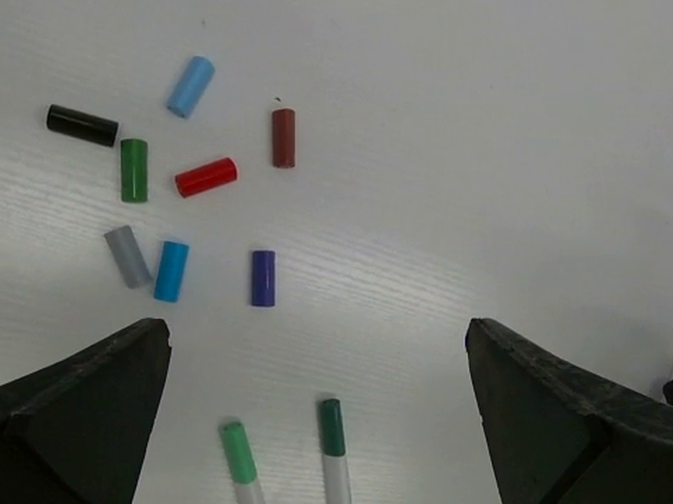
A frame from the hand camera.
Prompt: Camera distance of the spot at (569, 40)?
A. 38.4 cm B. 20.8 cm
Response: A

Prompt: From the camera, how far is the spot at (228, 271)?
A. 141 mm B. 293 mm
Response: B

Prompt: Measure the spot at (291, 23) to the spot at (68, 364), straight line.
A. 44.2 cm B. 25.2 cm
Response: B

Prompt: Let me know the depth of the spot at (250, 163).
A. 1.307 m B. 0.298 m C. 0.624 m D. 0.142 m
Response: B

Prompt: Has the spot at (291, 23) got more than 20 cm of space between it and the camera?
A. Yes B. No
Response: A

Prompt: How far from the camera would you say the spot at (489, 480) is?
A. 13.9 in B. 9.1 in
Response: A

